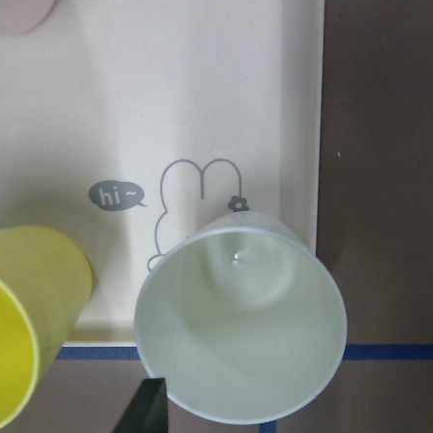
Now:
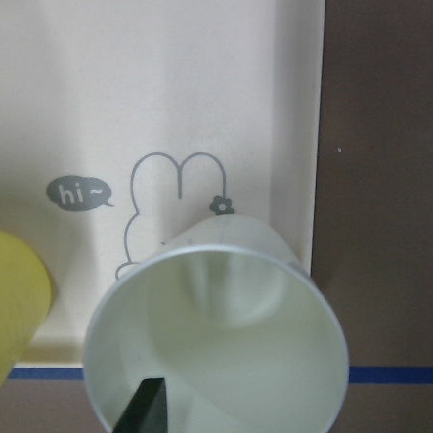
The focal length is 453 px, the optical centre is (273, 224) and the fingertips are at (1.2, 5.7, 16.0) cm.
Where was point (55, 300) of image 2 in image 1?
[95, 289]
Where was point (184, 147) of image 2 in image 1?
[205, 154]
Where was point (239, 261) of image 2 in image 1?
[254, 251]
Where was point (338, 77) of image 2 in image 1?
[337, 92]
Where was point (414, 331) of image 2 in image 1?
[409, 313]
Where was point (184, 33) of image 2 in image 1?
[205, 58]
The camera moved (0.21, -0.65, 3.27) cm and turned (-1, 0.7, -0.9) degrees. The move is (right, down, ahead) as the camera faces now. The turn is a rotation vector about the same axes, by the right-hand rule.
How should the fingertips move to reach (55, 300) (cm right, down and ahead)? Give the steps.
Same point in image 1: (95, 289)
Lens distortion: small
Without the rotation = (95, 289) rotated by (1, -0.7, 0.9) degrees = (88, 278)
Parallax in x = 88 − 55 = 33 px
Pixels from centre = 88 − 273 = -185 px
Depth = (focal length × move right − pixels from centre × move ahead) / parallax = (453 × 0.21 − (-185) × 3.27) / 33 = (95.13 − (-604.95)) / 33 = 700.08 / 33 = 21.2 cm
Right of the camera = (x − centre x) × depth / focal length = (55 − 273) × 21.2 / 453 = -10.2 cm
Down from the camera = (y − centre y) × depth / focal length = (300 − 224) × 21.2 / 453 = 3.6 cm
Offset = (right, down, depth) − fingertips = (-10.2, 3.6, 21.2) − (1.2, 5.7, 16.0) = (-11.4, -2.1, 5.2) cm
Is that point where the fingertips would close? no
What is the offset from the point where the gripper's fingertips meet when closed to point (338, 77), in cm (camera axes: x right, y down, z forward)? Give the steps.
Same point in image 1: (337, 92)
Lens distortion: small
Without the rotation = (337, 92) rotated by (1, -0.7, 0.9) degrees = (334, 85)
Parallax in y = 85 − 77 = 8 px, too small to triangulate
Estimated depth ≈ 19.4 cm
Right of the camera = (x − centre x) × depth / focal length = (338 − 273) × 19.4 / 453 = 2.8 cm
Down from the camera = (y − centre y) × depth / focal length = (77 − 224) × 19.4 / 453 = -6.3 cm
Offset = (right, down, depth) − fingertips = (2.8, -6.3, 19.4) − (1.2, 5.7, 16.0) = (1.6, -12.0, 3.4) cm
Is that point where the fingertips would close? no
